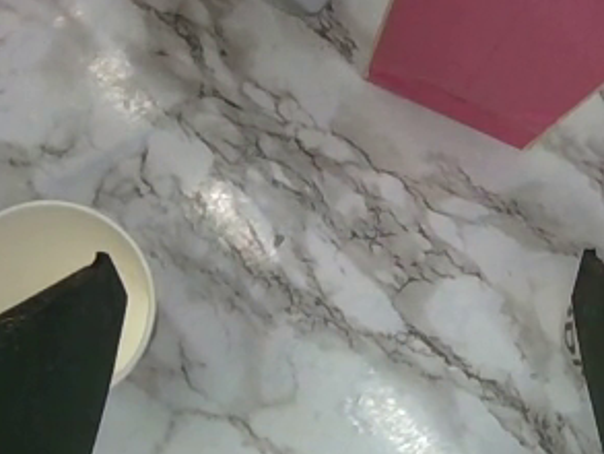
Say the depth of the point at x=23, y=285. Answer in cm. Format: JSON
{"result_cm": 39.2}
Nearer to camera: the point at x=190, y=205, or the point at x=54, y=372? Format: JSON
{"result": "point at x=54, y=372"}
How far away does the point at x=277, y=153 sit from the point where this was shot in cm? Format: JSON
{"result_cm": 47.9}
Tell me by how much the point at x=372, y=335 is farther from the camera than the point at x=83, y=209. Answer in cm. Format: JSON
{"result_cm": 10.3}
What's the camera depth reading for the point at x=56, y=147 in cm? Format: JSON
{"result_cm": 47.6}
